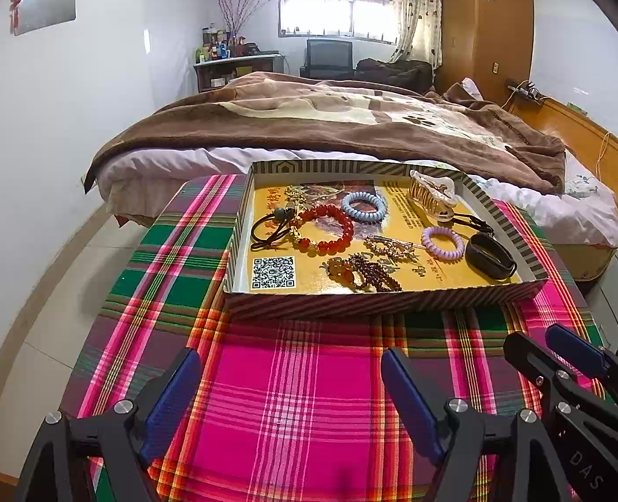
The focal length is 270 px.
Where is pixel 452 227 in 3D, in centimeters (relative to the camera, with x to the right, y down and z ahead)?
(18.1, -3.3, 30.9)

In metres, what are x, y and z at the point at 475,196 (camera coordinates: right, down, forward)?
(0.248, -0.086, 0.346)

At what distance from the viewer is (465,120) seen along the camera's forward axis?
3.838 feet

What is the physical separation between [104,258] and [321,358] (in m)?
1.23

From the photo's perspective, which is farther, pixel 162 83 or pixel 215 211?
pixel 162 83

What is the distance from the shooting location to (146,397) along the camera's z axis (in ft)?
0.21

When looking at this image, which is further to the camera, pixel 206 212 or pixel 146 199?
pixel 146 199

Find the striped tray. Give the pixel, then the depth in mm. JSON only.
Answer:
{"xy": [367, 305], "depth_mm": 200}

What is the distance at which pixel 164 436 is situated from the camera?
5.8 centimetres

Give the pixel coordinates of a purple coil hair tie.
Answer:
[443,243]

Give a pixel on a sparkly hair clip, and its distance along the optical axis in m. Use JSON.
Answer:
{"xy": [389, 245], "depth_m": 0.273}

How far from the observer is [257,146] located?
1.944 ft

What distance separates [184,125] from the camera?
0.64m

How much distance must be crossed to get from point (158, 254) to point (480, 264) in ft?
1.14

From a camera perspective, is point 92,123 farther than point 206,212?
Yes

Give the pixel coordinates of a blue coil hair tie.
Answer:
[363,206]

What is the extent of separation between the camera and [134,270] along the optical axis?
0.24 metres

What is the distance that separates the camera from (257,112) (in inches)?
30.38

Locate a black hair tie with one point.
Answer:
(269, 232)

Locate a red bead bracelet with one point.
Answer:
(325, 230)

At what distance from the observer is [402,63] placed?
195.2 cm

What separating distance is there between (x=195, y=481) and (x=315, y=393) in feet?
0.34

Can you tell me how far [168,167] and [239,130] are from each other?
21.8cm
